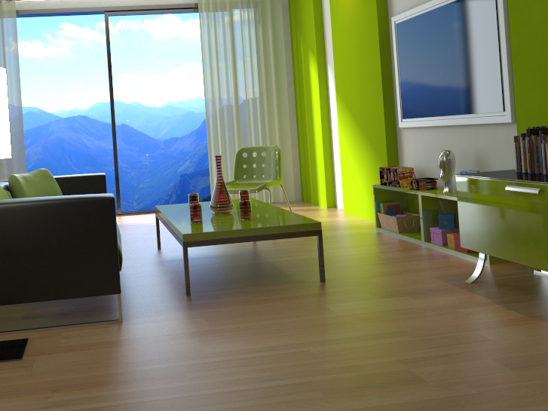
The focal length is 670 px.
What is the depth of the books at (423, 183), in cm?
499.2
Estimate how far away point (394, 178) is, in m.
5.32
